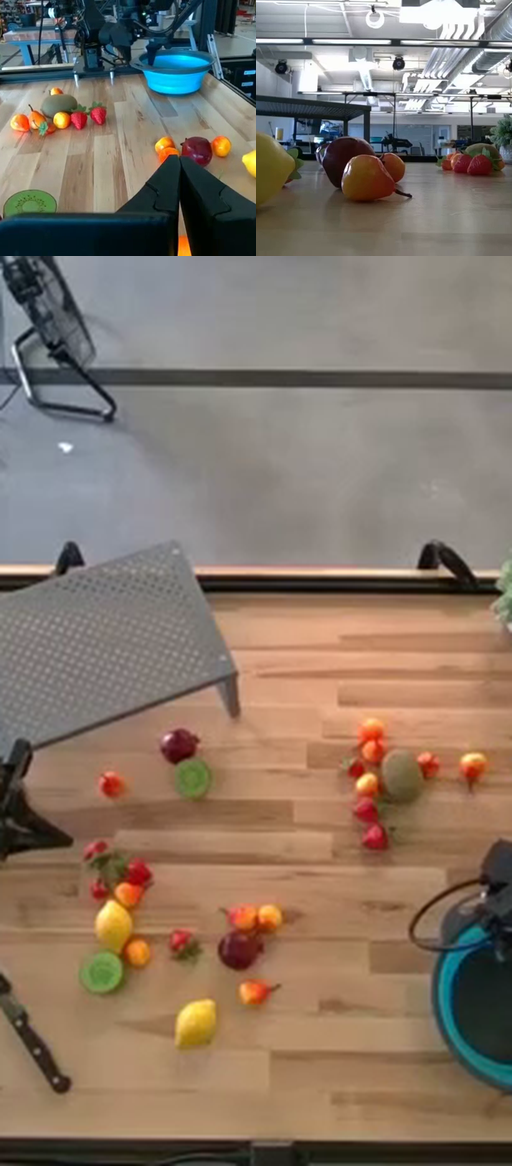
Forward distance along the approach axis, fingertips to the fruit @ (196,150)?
0.210 meters.
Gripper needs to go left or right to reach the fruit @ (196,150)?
Right.
